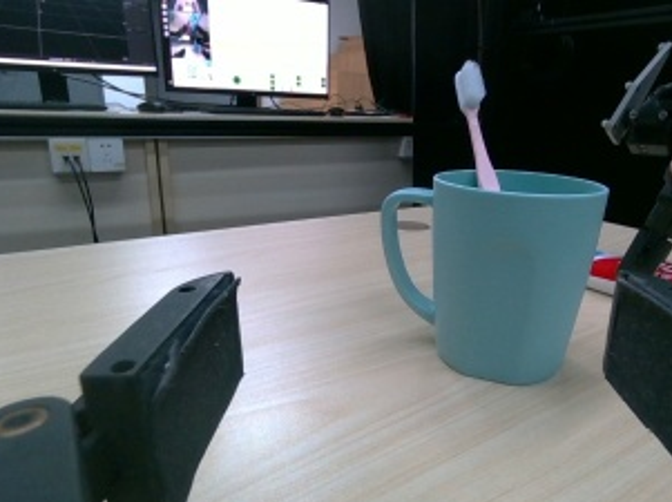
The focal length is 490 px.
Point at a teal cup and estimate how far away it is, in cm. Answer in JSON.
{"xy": [510, 277], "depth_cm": 22.8}
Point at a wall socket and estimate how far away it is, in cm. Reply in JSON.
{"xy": [88, 152], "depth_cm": 126.4}
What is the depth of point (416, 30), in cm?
135.7
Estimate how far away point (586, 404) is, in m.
0.238
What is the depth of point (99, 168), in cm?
129.0
